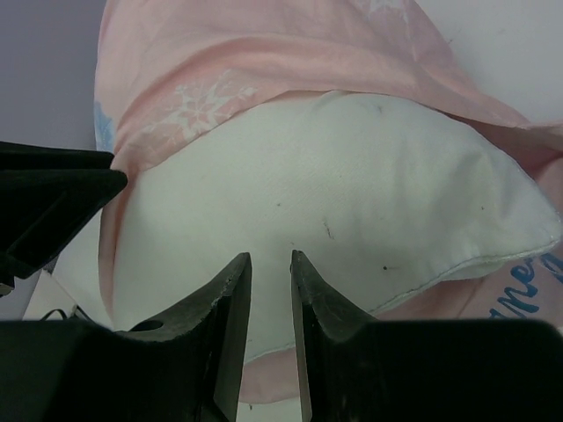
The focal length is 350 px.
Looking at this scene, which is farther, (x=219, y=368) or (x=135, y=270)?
(x=135, y=270)

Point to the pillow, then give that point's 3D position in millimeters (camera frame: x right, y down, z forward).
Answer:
[352,185], at (31, -13, 158)

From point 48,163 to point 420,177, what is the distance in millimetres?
211

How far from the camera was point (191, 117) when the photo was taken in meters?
0.206

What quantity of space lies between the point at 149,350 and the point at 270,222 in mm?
133

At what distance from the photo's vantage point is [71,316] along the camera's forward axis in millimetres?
629

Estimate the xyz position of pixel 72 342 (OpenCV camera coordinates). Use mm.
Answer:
(-20, 12, 33)

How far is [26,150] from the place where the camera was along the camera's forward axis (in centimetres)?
20.7

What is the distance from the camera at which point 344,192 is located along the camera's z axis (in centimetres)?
15.9

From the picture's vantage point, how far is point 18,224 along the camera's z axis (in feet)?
0.663

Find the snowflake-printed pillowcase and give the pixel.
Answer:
(229, 53)

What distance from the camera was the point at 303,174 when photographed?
0.548ft

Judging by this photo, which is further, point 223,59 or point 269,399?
point 269,399

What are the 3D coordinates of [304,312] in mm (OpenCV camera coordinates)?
(5, 25, 88)

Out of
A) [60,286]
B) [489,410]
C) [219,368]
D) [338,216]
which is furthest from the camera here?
[60,286]

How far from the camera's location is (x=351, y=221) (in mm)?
160

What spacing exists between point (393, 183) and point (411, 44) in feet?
0.670

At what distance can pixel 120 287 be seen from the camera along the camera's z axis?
259 millimetres

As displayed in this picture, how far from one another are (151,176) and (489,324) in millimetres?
221
